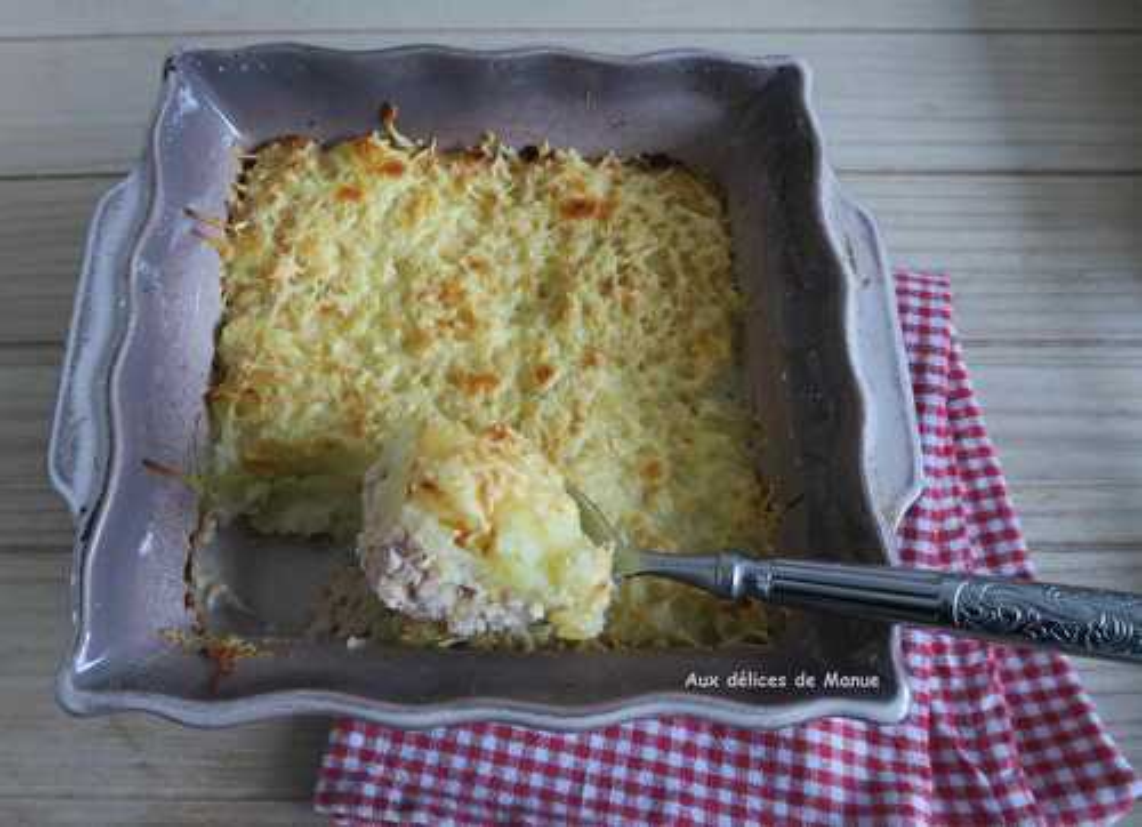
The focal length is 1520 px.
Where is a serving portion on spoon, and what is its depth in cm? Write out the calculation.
Pixel: (480, 535)
Endpoints: (371, 471), (606, 608)
Size in the image = √((606 - 371)² + (608 - 471)²) = 272 px
Real size ≈ 8.0 cm
Distance from the camera = focal length × real size / size in the image = 1520 × 8.0 / 272 = 44.7 cm
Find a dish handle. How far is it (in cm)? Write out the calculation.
Pixel: (880, 362)
Endpoints: (830, 170), (894, 553)
Size in the image = √((894 - 830)² + (553 - 170)²) = 388 px
Real size ≈ 12.9 cm
Distance from the camera = focal length × real size / size in the image = 1520 × 12.9 / 388 = 50.5 cm
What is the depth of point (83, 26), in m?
0.634
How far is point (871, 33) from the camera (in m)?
0.646
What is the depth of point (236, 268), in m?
0.519
